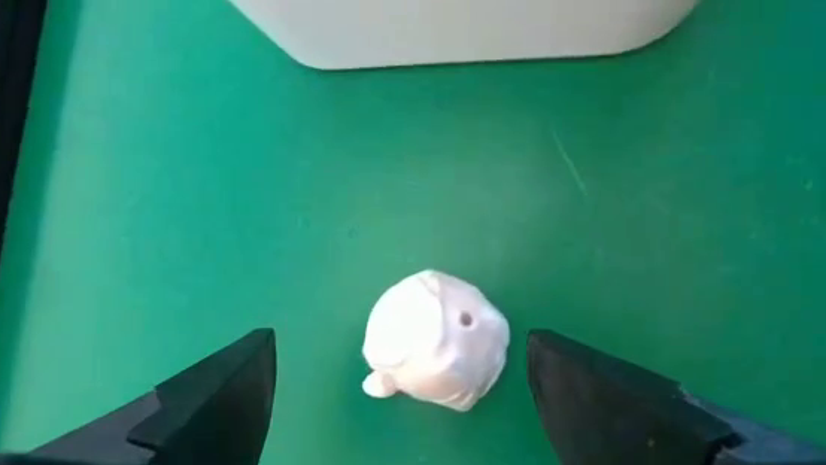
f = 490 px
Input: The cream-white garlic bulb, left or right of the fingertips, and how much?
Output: Right: 0.7cm
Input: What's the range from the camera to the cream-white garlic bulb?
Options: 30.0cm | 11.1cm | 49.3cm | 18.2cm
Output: 11.1cm
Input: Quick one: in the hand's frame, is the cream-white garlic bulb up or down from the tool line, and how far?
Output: Up: 0.3cm
